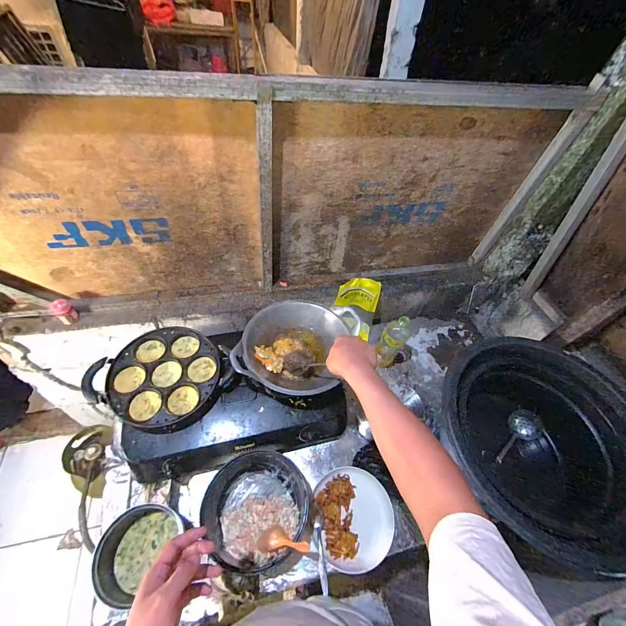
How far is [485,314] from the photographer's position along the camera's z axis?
1263mm

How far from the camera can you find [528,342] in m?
0.954

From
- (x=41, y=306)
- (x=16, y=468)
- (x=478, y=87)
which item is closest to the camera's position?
(x=478, y=87)

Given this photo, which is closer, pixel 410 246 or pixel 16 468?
pixel 410 246

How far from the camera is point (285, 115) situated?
2.065 ft

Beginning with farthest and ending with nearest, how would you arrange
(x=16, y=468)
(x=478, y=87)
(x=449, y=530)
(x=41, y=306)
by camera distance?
(x=16, y=468) → (x=41, y=306) → (x=478, y=87) → (x=449, y=530)

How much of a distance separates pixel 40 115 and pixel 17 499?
1591mm

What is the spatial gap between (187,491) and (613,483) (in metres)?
1.100

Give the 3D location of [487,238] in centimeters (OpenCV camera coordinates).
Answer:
(63.5, -27.1, 107.4)

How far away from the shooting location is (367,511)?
0.789 metres

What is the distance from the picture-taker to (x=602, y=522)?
69.9 centimetres

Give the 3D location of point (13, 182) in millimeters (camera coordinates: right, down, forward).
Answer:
(-654, -284, 646)

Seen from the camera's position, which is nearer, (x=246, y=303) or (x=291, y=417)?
(x=291, y=417)

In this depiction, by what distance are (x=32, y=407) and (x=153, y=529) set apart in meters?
1.152

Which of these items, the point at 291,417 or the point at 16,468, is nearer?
the point at 291,417

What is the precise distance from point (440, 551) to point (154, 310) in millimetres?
966

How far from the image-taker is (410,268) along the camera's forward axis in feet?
3.714

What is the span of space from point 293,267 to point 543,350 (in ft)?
2.775

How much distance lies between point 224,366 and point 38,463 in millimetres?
1285

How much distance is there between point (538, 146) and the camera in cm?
82.6

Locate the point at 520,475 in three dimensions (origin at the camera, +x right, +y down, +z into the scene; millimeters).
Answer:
(634, 496, 903)

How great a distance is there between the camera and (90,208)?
2.347ft

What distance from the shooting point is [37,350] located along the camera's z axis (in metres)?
0.960
